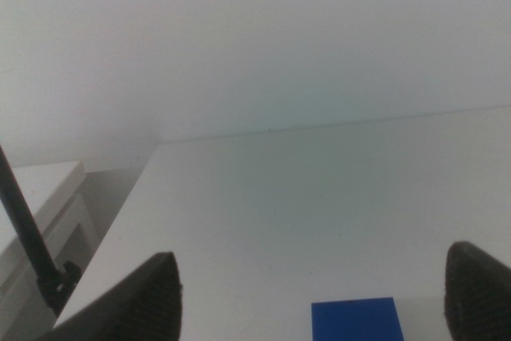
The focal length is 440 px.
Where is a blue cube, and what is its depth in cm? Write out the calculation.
Location: (358, 320)
Opposite edges: (311, 318), (398, 318)
Size in the image = 398 − 311 = 87 px
Physical size ≈ 5.1 cm
Distance from the camera = focal length × physical size ÷ size in the image = 440 × 5.1 ÷ 87 = 25.8 cm
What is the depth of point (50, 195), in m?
0.546
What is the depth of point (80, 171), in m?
0.625
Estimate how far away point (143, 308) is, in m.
0.095
